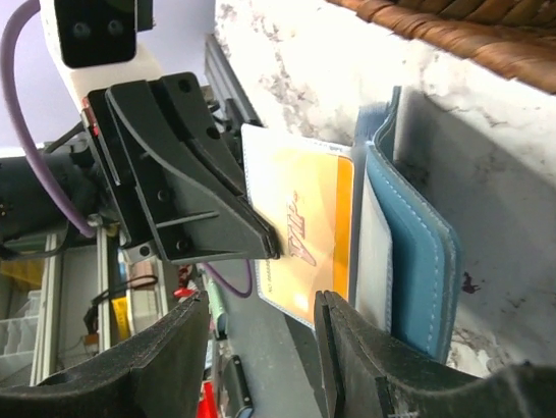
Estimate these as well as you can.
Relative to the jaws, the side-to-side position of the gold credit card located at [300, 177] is 0.6 in to the right.
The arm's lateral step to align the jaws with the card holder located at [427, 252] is 1.7 in to the right.
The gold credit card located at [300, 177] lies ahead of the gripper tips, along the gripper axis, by 1.5 in.
